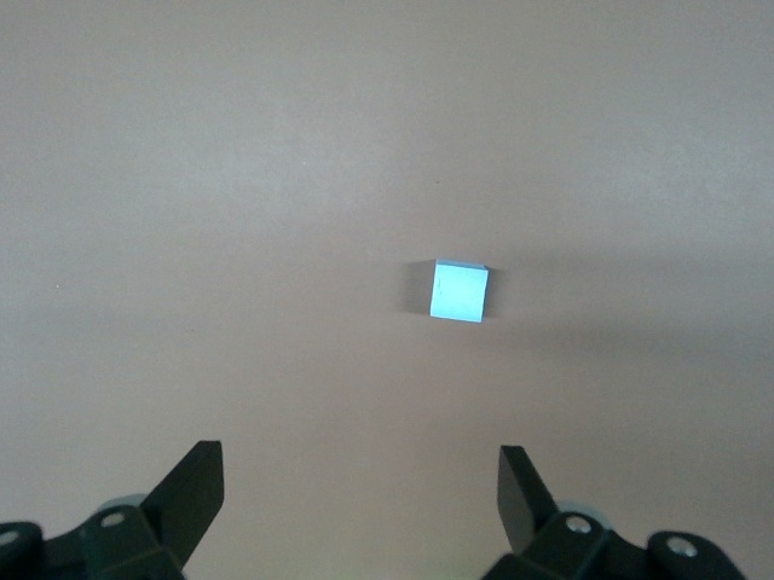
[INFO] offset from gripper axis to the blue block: 0.09 metres right and 0.04 metres up
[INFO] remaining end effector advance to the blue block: 0.37 metres
